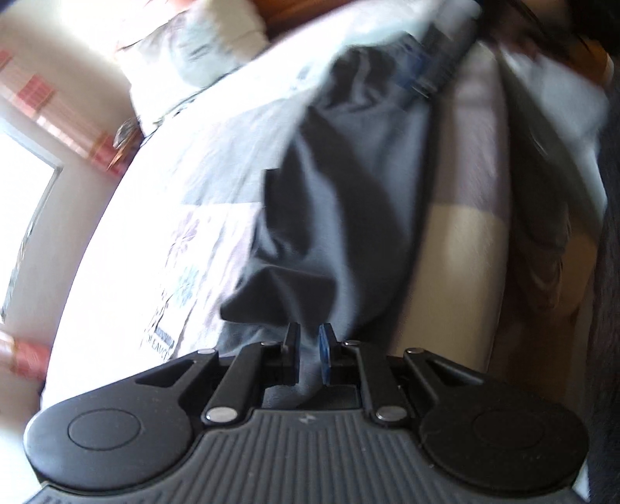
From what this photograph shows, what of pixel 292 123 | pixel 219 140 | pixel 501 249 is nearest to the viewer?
pixel 501 249

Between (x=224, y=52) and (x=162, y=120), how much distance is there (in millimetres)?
619

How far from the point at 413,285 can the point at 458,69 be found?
275mm

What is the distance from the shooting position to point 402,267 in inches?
7.98

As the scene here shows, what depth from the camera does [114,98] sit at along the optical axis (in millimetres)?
1736

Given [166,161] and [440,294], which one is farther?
[166,161]

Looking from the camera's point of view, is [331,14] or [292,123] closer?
[292,123]

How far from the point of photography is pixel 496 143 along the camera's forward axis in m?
0.199

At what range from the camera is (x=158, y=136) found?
108.9 centimetres

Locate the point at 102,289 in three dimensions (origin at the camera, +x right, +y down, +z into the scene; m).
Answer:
(-0.589, 0.082, 0.671)

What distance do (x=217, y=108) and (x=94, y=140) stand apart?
1.897 m

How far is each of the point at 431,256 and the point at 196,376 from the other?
17.9 cm

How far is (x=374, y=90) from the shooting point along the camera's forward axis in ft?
1.030

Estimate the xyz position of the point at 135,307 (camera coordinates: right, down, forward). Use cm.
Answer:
(-32.2, 8.6, 46.6)

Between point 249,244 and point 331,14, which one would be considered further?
point 331,14

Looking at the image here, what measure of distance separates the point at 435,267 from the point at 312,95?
0.354 m

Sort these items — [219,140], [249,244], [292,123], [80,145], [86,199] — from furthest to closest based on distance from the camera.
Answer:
[86,199]
[80,145]
[219,140]
[292,123]
[249,244]

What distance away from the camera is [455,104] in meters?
0.239

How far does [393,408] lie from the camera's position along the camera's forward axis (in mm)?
61

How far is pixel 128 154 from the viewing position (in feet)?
5.216

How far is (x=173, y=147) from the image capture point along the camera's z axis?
2.564 feet

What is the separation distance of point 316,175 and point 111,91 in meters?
2.466

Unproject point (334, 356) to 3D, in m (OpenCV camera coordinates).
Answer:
(0.011, 0.037, 0.106)
